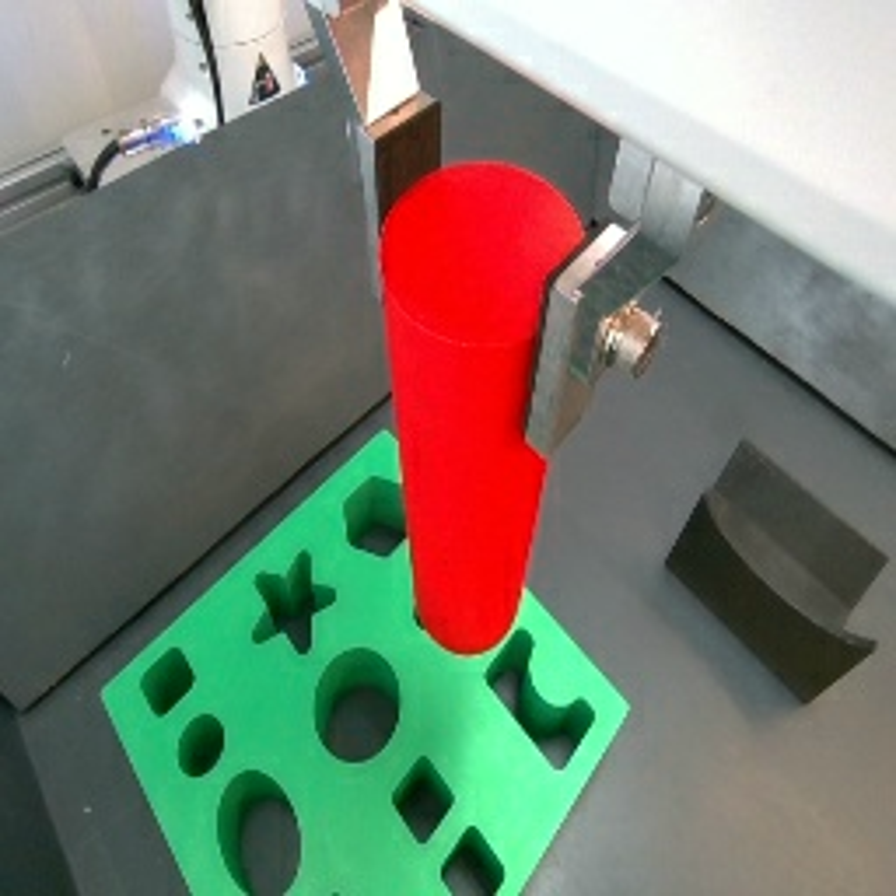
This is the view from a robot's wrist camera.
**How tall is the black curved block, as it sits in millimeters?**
64 millimetres

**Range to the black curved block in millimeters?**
434 millimetres

